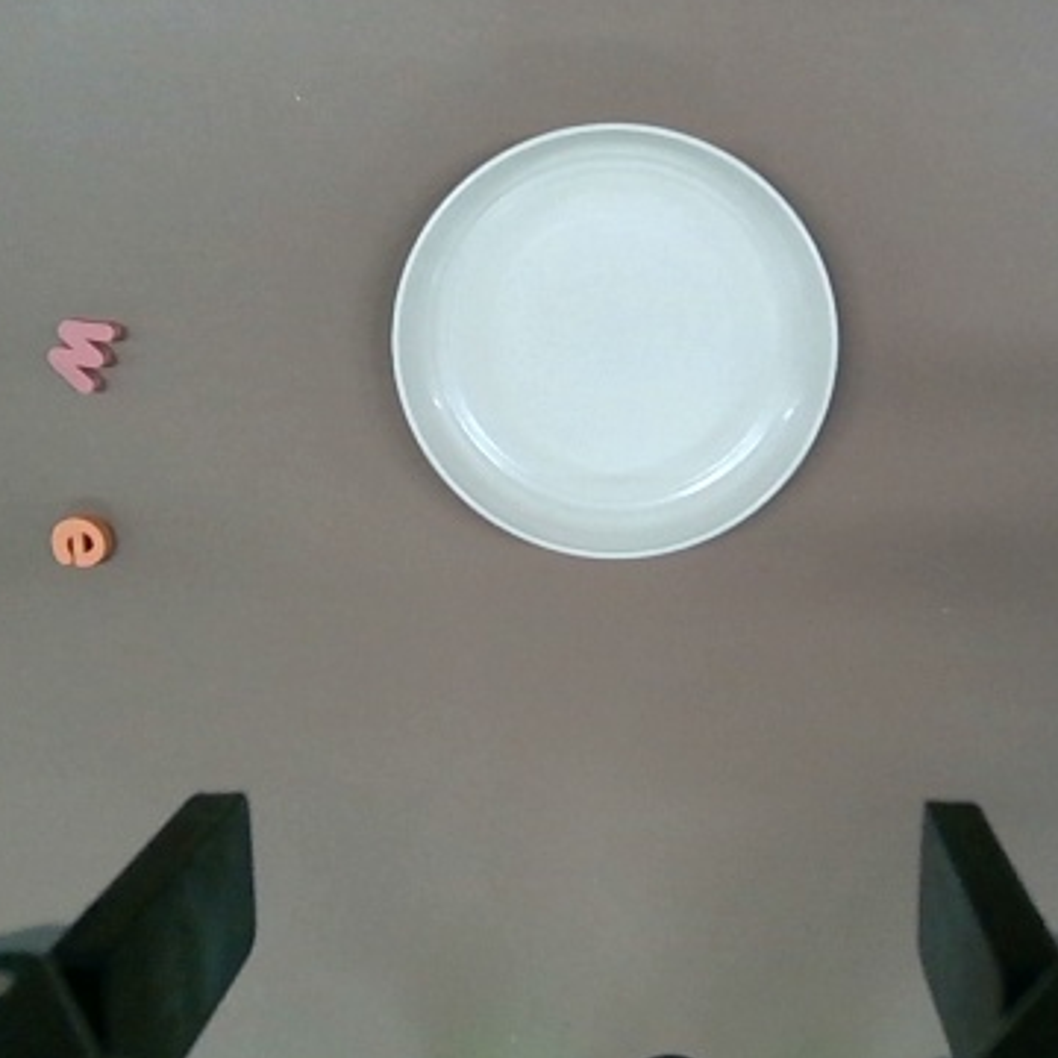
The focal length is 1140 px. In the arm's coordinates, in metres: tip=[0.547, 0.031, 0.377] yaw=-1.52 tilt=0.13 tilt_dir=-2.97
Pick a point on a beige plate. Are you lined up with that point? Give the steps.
Beige plate: pixel (615, 342)
Spot straight below the gripper: (627, 349)
Offset right in the picture ≈ -0.006 m
Offset up in the picture ≈ 0.003 m
Picture right, in the arm's axes = (cos(yaw), sin(yaw)) = (cos(-1.52), sin(-1.52)) = (0.051, -0.999)
Picture up, in the arm's axes = (-sin(yaw), cos(yaw)) = (0.999, 0.051)
Move = offset right * picture right + offset up * picture up = -0.006 * (0.051, -0.999) + 0.003 * (0.999, 0.051) = (0.003, 0.006) m
New position = tip + move = (0.547, 0.031) + (0.003, 0.006) = (0.550, 0.037) m
Length of the move = sqrt(0.003^2 + 0.006^2) = 0.007 m
Lined up (within 0.02 m)? 0.007 < 0.02, so yes
